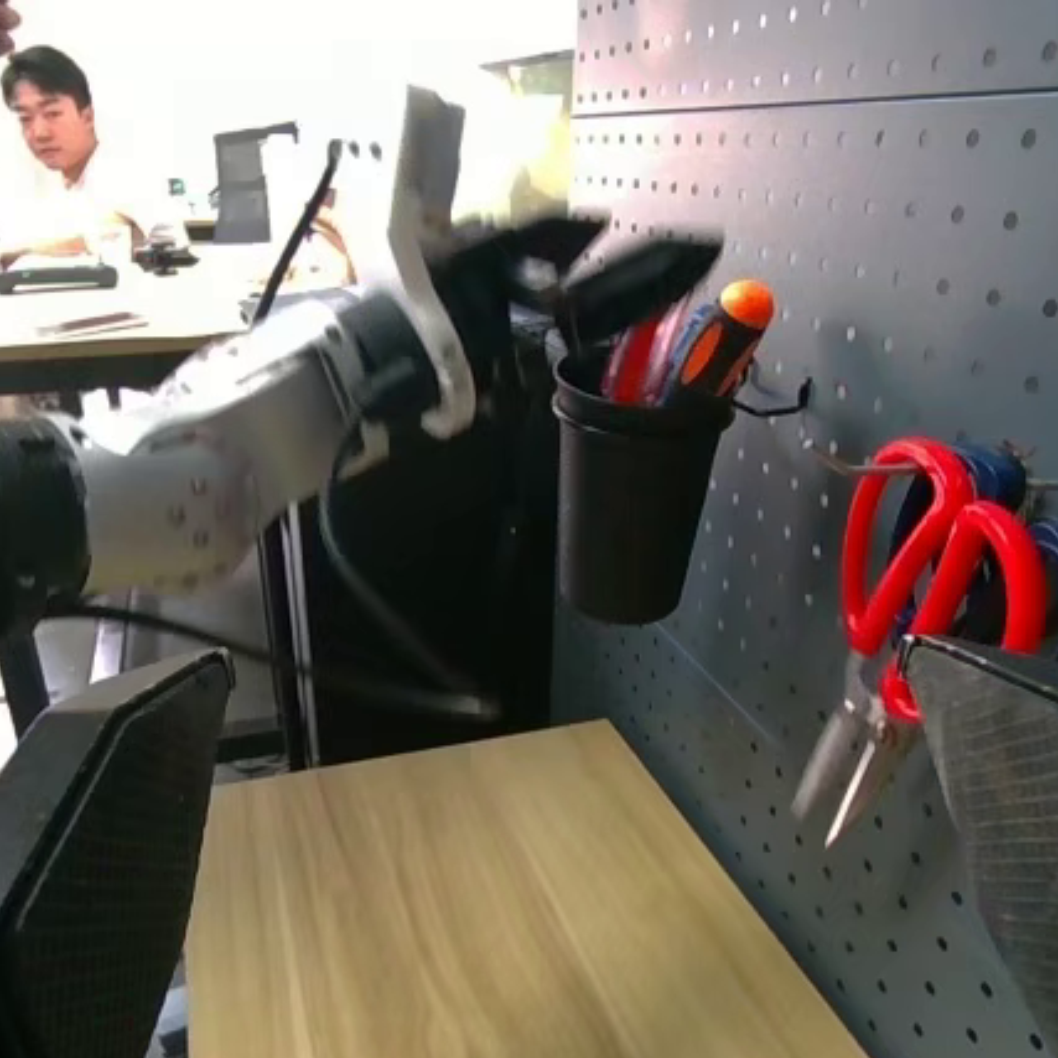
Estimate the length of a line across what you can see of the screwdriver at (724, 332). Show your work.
True size ≈ 4.6 cm
Endpoints: (695, 392), (750, 281)
Size in pixels = √((750 - 695)² + (392 - 281)²) = 124 px
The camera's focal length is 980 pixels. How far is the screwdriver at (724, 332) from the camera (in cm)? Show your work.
Depth = focal length · true size / size in pixels = 980 · 4.6 / 124 = 36.4 cm
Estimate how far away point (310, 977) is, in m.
0.472
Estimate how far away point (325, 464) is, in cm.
33.0
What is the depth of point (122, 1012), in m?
0.076
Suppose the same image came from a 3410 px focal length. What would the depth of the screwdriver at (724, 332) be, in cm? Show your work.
Depth = focal length · true size / size in pixels = 3410 · 4.6 / 124 = 126.5 cm
